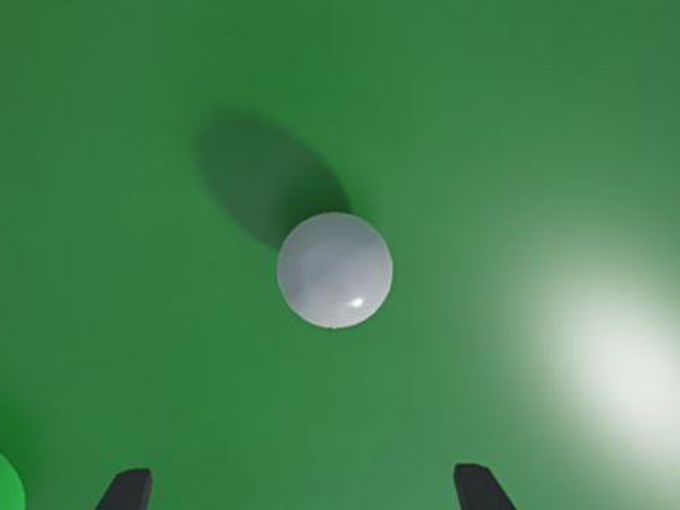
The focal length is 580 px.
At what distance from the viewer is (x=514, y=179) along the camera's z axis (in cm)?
17.6

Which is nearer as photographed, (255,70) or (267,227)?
(255,70)

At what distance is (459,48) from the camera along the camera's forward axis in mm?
154

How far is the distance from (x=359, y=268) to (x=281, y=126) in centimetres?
4.5

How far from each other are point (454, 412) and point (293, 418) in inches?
2.41

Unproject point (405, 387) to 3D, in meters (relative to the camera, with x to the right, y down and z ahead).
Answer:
(0.024, 0.049, 0.217)

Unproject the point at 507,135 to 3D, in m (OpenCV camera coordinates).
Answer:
(0.047, -0.034, 0.168)

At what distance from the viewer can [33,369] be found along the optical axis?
197 mm

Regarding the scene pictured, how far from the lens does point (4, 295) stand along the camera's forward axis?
18.0cm

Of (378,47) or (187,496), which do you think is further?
(187,496)

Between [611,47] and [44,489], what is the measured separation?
0.829 feet

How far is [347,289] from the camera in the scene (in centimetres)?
15.2

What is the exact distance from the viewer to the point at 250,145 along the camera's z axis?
162 mm

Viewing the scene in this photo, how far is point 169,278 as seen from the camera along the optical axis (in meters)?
0.183

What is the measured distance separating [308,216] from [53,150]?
0.244 ft

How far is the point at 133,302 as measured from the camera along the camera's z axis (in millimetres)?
186
